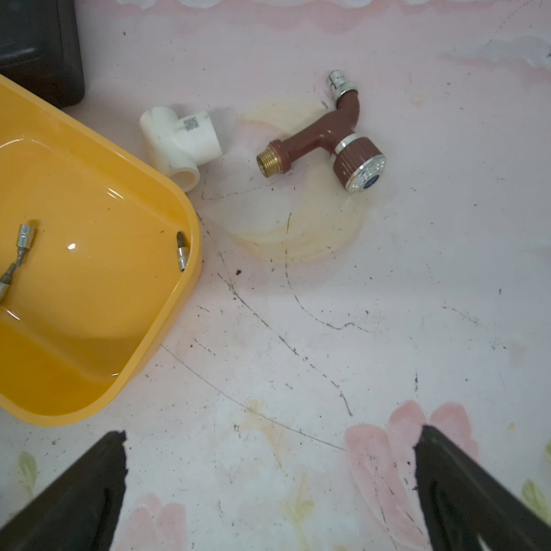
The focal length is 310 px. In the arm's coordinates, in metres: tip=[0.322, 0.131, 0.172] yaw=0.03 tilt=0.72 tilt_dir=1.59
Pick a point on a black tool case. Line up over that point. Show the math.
Black tool case: pixel (40, 60)
Spot straight below the gripper: (267, 390)
Error right in the image ≈ -0.180 m
Error up in the image ≈ 0.234 m
Image right, in the arm's axes = (cos(yaw), sin(yaw)) = (cos(0.03), sin(0.03)) = (1.000, 0.030)
Image up, in the arm's axes = (-sin(yaw), cos(yaw)) = (-0.030, 1.000)
Move = error right × image right + error up × image up = -0.180 × (1.000, 0.030) + 0.234 × (-0.030, 1.000) = (-0.187, 0.229) m
New position = tip + move = (0.322, 0.131) + (-0.187, 0.229) = (0.135, 0.360) m
Length of the move = √((-0.187)² + 0.229²) = 0.296 m
Lined up before moving (within 0.02 m)? 0.296 ≥ 0.02, so no
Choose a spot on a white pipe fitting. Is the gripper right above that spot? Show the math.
White pipe fitting: pixel (181, 142)
Spot straight below the gripper: (267, 390)
Error right in the image ≈ -0.070 m
Error up in the image ≈ 0.180 m
Image right, in the arm's axes = (cos(yaw), sin(yaw)) = (cos(0.03), sin(0.03)) = (1.000, 0.030)
Image up, in the arm's axes = (-sin(yaw), cos(yaw)) = (-0.030, 1.000)
Move = error right × image right + error up × image up = -0.070 × (1.000, 0.030) + 0.180 × (-0.030, 1.000) = (-0.075, 0.178) m
New position = tip + move = (0.322, 0.131) + (-0.075, 0.178) = (0.247, 0.309) m
Length of the move = √((-0.075)² + 0.178²) = 0.193 m
Lined up (within 0.02 m)? 0.193 ≥ 0.02, so no
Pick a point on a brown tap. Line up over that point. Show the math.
Brown tap: pixel (359, 159)
Spot straight below the gripper: (267, 390)
Error right in the image ≈ 0.072 m
Error up in the image ≈ 0.166 m
Image right, in the arm's axes = (cos(yaw), sin(yaw)) = (cos(0.03), sin(0.03)) = (1.000, 0.030)
Image up, in the arm's axes = (-sin(yaw), cos(yaw)) = (-0.030, 1.000)
Move = error right × image right + error up × image up = 0.072 × (1.000, 0.030) + 0.166 × (-0.030, 1.000) = (0.067, 0.168) m
New position = tip + move = (0.322, 0.131) + (0.067, 0.168) = (0.389, 0.299) m
Length of the move = √(0.067² + 0.168²) = 0.181 m
Lined up before moving (within 0.02 m)? 0.181 ≥ 0.02, so no
